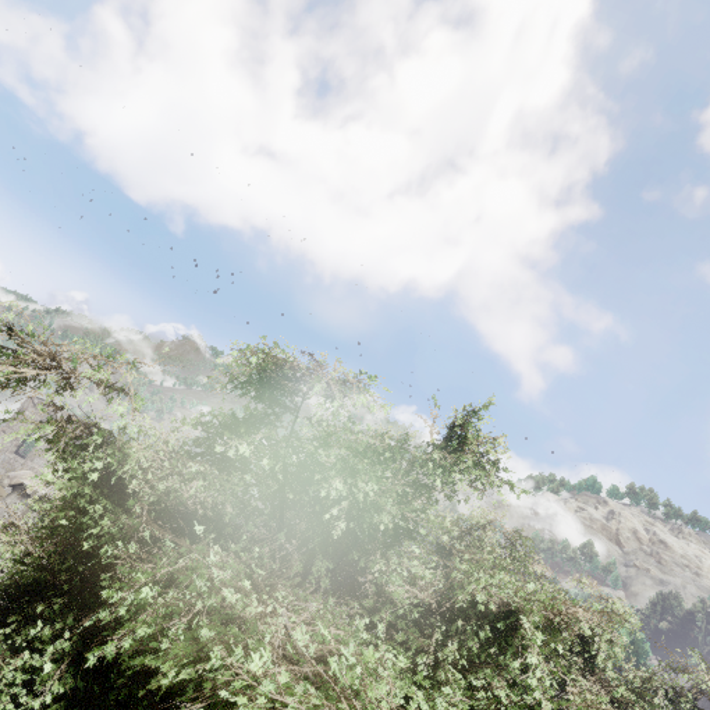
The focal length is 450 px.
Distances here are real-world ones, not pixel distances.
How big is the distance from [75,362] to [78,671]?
11.7 ft

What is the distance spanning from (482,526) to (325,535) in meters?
9.05

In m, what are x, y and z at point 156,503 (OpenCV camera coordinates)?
(-2.63, 1.94, 5.75)

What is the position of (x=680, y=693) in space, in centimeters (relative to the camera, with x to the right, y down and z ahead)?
(736, 773, 1081)

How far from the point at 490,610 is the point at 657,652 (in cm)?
8792

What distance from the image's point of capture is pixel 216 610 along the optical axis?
2.79 meters

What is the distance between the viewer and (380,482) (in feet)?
15.0

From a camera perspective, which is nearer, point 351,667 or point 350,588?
point 351,667

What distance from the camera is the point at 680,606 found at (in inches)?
3124

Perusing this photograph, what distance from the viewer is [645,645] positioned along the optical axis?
31.4 meters

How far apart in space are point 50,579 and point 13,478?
12.8 meters

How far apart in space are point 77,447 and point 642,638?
3767 centimetres

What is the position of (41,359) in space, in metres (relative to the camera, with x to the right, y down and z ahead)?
(-2.97, 0.04, 4.02)

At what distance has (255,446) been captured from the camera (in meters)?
4.31

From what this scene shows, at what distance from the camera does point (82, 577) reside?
300 inches

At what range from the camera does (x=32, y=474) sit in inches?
668

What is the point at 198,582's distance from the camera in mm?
3083

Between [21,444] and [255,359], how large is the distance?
40565 mm

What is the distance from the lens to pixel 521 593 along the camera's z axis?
14.1ft
